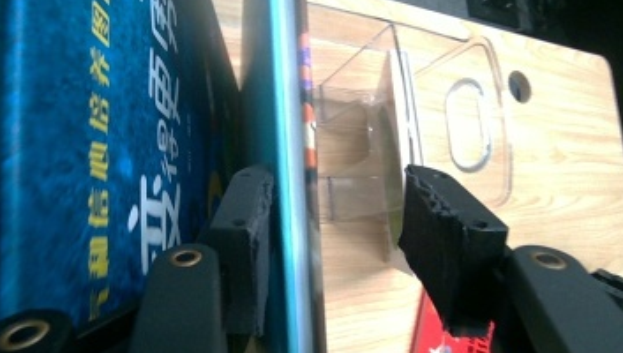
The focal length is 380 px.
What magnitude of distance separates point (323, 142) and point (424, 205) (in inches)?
12.14

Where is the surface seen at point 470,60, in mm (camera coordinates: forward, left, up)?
(333, -135, 99)

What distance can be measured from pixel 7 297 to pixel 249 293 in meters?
0.04

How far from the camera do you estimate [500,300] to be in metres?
0.08

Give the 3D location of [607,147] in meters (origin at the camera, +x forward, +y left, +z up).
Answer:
(0.648, -0.494, 0.048)

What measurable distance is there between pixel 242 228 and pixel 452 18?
0.55 meters

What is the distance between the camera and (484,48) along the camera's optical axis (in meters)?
0.32

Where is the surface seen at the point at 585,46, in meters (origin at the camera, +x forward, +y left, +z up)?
(1.453, -1.012, 0.480)

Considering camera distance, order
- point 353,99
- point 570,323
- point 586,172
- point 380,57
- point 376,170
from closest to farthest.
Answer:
point 570,323
point 376,170
point 380,57
point 353,99
point 586,172

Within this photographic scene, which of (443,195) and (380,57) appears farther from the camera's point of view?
(380,57)

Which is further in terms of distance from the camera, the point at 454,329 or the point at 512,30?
the point at 512,30

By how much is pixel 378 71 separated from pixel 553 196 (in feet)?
1.20

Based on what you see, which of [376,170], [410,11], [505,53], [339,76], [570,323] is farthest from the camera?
[505,53]

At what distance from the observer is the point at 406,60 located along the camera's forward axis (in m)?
0.30

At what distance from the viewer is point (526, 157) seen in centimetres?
54.8

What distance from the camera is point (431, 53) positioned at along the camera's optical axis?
351 mm

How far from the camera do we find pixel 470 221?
8.0cm

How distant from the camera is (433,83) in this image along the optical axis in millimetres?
365

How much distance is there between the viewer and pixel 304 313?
9.2 cm

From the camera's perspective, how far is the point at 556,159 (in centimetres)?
58.0

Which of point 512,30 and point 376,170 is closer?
point 376,170

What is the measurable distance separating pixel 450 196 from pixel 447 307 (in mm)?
26

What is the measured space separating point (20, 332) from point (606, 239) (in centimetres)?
74.6
